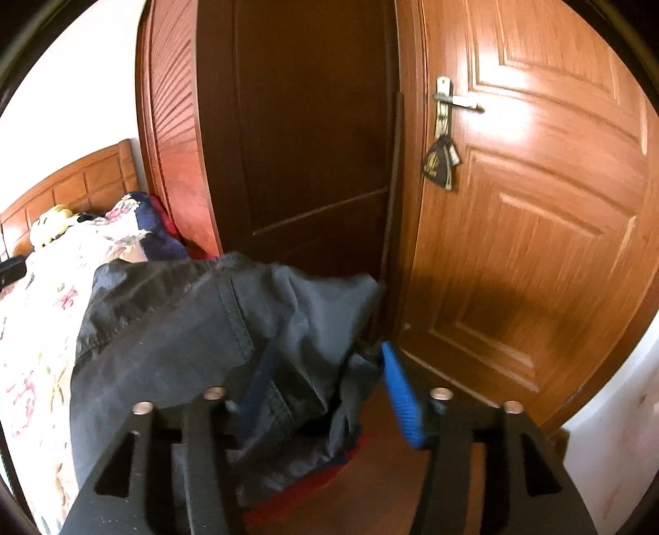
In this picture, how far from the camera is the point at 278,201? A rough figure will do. 499mm.
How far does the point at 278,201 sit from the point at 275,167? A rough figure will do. 71mm.
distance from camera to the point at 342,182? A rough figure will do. 596mm.
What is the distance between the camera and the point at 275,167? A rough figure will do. 459mm.
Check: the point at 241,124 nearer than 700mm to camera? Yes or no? Yes.
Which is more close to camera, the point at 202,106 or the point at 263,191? The point at 202,106.
